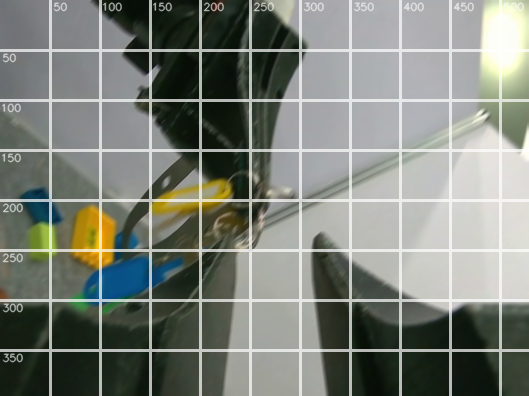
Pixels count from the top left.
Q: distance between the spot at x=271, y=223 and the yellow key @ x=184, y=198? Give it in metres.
Just about 0.877 m.
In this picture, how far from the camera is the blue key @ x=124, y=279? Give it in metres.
Depth: 0.208 m.
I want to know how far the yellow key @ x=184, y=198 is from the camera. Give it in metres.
Approximately 0.195 m.
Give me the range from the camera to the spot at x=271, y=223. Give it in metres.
Roughly 1.066 m.
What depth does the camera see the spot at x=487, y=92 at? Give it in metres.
Estimated at 2.414 m.
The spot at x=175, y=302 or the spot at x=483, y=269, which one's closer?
Should be the spot at x=175, y=302.
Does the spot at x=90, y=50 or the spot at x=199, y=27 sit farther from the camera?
The spot at x=90, y=50 is deeper.
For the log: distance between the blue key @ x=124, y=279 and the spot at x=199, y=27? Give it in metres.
Close to 0.153 m.
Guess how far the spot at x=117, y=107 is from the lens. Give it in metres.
Looks like 0.736 m.
